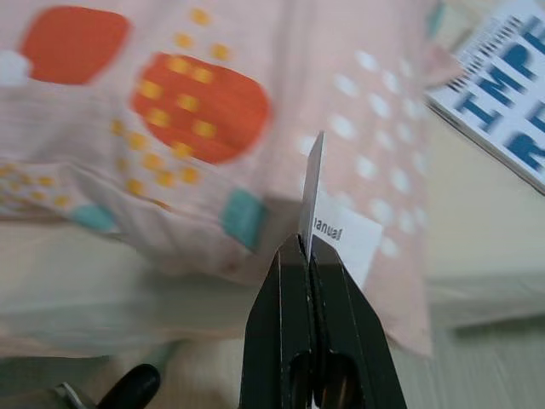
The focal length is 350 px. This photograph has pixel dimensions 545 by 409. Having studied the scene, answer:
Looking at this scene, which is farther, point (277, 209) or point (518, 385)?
point (518, 385)

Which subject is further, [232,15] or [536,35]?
[536,35]

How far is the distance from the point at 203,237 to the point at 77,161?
0.312 ft

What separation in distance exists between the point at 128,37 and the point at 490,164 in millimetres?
359

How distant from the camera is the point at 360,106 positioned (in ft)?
0.677

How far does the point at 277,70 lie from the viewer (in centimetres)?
20.0

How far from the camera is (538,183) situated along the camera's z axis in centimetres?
35.4

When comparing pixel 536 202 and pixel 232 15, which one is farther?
pixel 536 202

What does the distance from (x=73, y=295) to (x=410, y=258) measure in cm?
29.0

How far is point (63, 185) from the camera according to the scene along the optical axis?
0.734ft

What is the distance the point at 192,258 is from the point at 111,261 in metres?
0.140

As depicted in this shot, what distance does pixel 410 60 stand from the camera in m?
0.233

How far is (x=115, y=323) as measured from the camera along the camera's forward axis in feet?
1.055

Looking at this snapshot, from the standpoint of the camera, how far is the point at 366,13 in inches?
8.92

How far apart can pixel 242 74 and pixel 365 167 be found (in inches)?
3.54

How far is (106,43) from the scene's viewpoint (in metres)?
0.206

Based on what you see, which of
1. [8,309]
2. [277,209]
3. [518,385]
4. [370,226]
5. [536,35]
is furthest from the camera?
[518,385]

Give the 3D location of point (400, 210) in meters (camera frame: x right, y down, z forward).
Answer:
(0.079, 0.008, 0.208)

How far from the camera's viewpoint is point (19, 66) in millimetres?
216

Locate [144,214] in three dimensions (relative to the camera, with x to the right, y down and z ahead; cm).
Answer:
(-7.6, 1.0, 20.4)

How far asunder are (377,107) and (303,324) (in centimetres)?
17.1

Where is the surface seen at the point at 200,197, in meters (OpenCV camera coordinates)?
(-0.040, -0.001, 0.194)

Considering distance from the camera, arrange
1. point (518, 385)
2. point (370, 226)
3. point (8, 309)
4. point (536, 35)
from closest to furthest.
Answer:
point (370, 226), point (8, 309), point (536, 35), point (518, 385)
